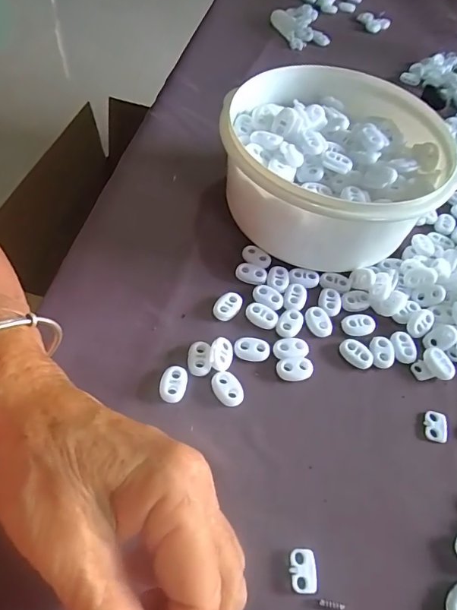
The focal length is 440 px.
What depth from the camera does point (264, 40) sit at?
56.1 cm

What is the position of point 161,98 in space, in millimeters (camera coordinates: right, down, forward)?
(-66, -202, 430)

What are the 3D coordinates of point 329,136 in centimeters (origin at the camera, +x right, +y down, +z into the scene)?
(7.4, -12.4, 32.4)

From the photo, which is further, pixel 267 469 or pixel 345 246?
pixel 345 246

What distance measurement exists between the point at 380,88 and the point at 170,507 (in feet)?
1.090

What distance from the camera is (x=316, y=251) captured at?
29.6 cm

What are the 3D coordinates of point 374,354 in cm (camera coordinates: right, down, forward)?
(9.4, 3.2, 28.3)

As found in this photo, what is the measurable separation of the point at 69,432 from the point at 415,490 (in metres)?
0.192

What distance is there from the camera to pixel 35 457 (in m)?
0.148

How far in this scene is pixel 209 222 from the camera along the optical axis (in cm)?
34.7

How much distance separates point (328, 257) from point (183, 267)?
10.2 cm

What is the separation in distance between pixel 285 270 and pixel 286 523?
164mm

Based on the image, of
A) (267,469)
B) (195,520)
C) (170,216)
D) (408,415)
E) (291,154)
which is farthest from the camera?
(170,216)

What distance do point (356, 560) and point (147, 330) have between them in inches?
6.78

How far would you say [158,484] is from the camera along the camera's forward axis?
145 mm

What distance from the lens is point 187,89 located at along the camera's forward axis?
442 millimetres

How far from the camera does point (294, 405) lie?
0.859 feet

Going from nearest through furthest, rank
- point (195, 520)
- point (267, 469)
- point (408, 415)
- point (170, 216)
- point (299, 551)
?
1. point (195, 520)
2. point (299, 551)
3. point (267, 469)
4. point (408, 415)
5. point (170, 216)

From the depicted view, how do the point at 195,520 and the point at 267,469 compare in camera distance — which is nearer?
the point at 195,520

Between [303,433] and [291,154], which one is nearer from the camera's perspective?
[303,433]

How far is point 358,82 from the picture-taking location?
1.123 ft

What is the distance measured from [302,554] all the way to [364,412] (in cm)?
8.9

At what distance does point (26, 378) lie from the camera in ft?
0.571
